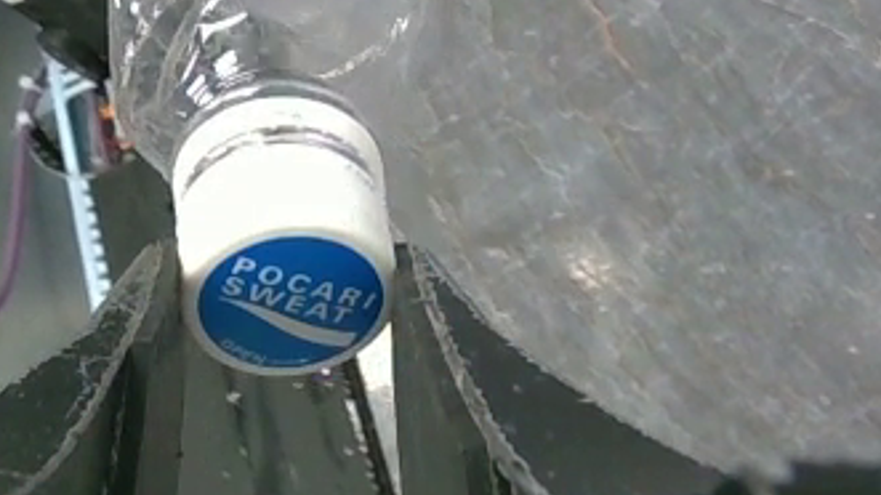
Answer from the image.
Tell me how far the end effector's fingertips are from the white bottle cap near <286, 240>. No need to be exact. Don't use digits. two centimetres
